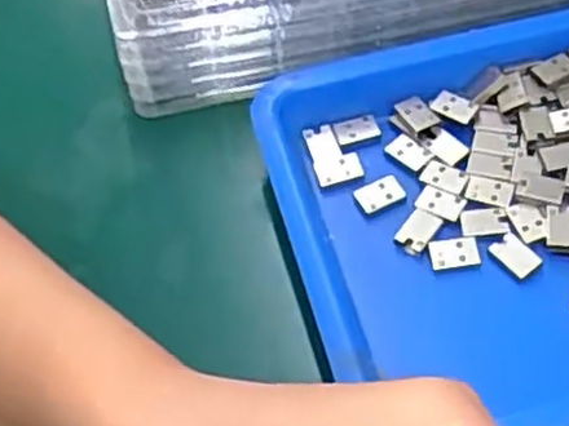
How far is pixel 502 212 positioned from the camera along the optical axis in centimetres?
32.5

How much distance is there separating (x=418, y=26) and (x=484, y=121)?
0.160ft

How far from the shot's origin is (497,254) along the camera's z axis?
0.317 metres

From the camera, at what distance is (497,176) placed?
33.6 cm

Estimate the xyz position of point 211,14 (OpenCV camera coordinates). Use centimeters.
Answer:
(-2.8, -8.0, 36.4)

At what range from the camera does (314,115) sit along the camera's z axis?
360 mm

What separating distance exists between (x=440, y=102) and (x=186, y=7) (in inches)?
4.31

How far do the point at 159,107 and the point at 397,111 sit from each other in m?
0.102

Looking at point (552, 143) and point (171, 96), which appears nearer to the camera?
point (552, 143)

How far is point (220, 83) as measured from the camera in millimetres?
381

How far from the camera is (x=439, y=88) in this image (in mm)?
361

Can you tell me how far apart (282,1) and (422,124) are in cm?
7.6

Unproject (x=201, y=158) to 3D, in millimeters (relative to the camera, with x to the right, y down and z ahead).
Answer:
(-34, -23, 376)

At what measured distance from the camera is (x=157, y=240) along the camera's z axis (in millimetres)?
351

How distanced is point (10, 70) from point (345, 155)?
204 millimetres

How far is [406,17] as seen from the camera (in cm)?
36.1

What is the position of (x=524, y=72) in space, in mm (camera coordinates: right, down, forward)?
(100, -59, 357)

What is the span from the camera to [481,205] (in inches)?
12.94

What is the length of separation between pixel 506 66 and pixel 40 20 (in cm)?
25.7
